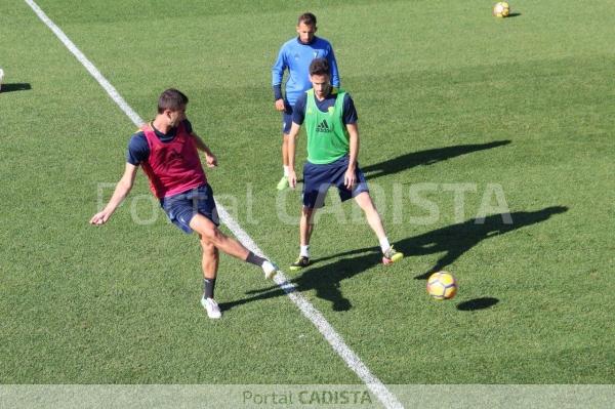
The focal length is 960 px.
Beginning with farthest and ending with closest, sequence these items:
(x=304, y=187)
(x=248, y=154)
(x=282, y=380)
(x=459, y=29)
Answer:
(x=459, y=29) > (x=248, y=154) > (x=304, y=187) > (x=282, y=380)

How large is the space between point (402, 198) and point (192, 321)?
4.37 meters

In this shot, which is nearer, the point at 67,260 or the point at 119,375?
the point at 119,375

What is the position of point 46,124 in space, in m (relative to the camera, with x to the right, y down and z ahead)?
(-4.52, -1.39, 16.64)

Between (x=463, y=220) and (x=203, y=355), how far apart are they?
4573 mm

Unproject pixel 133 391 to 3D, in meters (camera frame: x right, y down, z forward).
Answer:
(-1.53, 1.64, 8.45)

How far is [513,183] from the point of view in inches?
528

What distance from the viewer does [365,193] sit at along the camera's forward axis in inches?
420

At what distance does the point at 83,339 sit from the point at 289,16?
1731 cm

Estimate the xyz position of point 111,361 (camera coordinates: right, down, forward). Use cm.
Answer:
(-183, 146, 894)

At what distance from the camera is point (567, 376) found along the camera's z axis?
847 cm

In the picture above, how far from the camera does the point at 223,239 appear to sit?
9.58m

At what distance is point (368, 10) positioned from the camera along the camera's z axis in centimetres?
2577

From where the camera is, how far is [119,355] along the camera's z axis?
9055 mm

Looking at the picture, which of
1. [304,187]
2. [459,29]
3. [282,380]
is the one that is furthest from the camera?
[459,29]

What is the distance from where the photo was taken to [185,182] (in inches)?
385

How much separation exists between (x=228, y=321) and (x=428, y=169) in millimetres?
5423

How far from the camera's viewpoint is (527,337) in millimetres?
9164

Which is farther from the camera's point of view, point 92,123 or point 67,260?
point 92,123

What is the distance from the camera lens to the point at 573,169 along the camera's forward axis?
13.9 meters

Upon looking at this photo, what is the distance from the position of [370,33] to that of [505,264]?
526 inches

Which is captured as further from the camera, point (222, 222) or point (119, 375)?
point (222, 222)

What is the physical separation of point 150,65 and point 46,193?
311 inches
